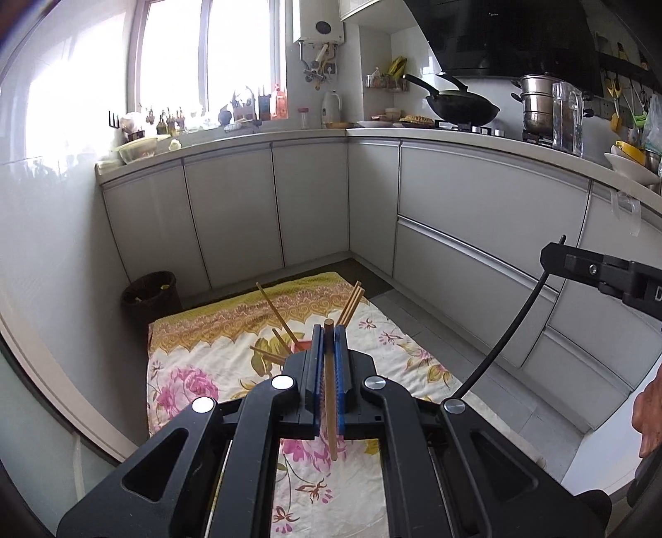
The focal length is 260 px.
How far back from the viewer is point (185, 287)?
1098 millimetres

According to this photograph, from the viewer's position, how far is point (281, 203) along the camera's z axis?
1180mm

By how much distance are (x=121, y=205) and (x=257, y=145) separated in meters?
0.67

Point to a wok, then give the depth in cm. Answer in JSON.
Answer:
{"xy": [461, 109], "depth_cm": 75.9}

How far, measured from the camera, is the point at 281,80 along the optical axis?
4.482ft

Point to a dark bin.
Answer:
[151, 294]

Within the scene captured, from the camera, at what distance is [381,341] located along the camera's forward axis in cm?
56.9

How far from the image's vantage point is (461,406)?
2.47 inches

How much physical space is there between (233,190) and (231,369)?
2.660ft

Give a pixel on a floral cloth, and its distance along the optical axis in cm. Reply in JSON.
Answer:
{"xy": [199, 364], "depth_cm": 49.5}

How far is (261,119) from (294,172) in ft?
2.02

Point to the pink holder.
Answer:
(301, 344)

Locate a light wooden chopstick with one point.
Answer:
(330,414)

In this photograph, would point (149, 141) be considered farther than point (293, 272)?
No

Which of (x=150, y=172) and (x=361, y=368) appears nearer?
(x=361, y=368)

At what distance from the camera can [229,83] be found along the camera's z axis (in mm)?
1274

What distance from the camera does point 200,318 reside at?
2.069 ft

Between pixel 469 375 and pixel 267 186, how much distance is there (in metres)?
1.16

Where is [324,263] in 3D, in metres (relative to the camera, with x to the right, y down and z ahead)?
(-0.040, -0.041, 1.466)

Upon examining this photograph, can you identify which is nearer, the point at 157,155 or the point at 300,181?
the point at 157,155

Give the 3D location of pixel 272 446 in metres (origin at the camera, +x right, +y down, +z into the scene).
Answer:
(-0.016, 0.048, 0.057)

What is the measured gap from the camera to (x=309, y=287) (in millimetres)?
760
